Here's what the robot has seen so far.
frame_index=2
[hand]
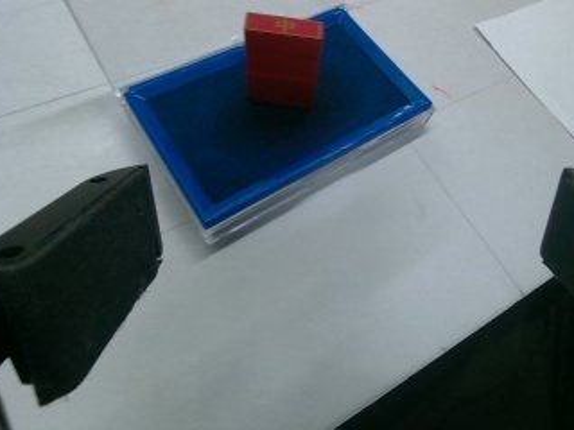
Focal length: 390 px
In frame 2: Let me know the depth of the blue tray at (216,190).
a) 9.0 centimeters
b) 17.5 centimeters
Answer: b
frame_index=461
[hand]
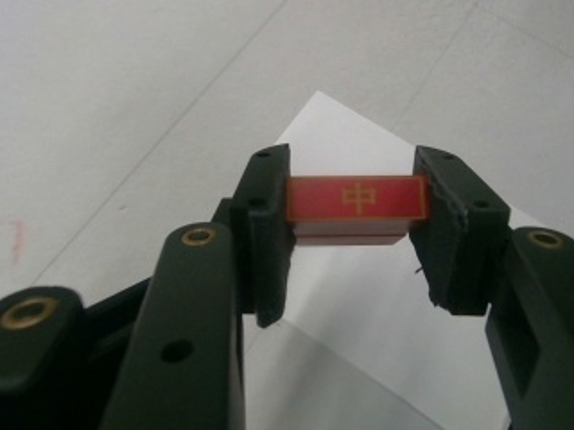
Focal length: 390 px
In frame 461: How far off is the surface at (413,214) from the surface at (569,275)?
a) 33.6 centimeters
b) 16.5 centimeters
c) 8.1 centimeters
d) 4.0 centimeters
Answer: d
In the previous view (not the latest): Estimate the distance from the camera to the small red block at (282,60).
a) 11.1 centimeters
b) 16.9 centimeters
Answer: b
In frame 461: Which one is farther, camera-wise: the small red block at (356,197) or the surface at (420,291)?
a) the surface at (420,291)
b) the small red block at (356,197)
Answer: a
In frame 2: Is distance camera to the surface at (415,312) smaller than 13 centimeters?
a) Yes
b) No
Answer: b
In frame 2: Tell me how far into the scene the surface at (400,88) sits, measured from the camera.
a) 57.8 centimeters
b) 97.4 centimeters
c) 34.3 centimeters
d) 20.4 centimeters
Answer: d
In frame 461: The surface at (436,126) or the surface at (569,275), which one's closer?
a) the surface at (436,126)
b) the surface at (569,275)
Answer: b
